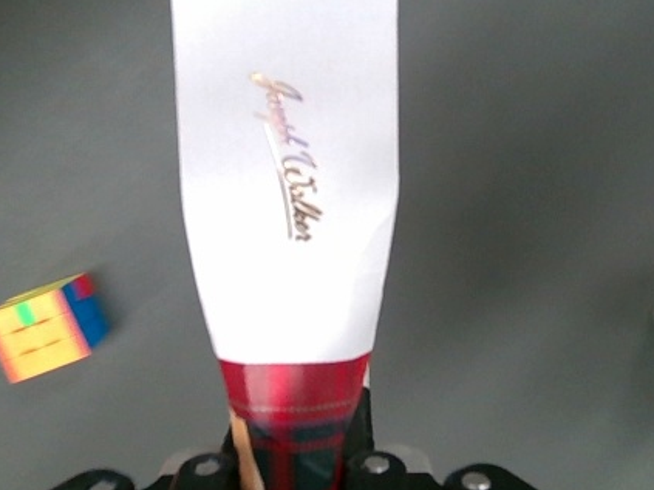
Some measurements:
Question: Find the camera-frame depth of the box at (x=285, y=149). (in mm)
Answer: 114 millimeters

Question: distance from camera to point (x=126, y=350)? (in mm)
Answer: 523 millimeters

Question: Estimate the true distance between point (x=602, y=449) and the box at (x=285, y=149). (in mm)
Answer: 561 millimeters

